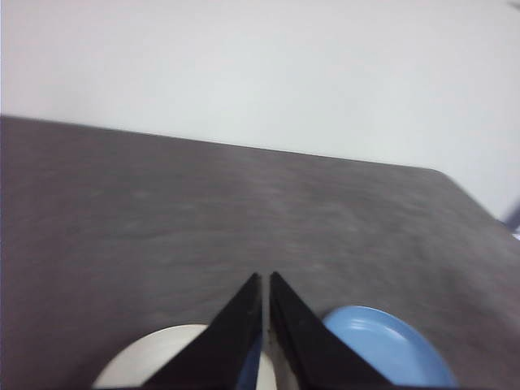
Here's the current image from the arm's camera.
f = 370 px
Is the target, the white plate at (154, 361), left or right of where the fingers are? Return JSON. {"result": "left"}
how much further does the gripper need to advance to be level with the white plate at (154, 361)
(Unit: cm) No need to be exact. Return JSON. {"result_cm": 21}
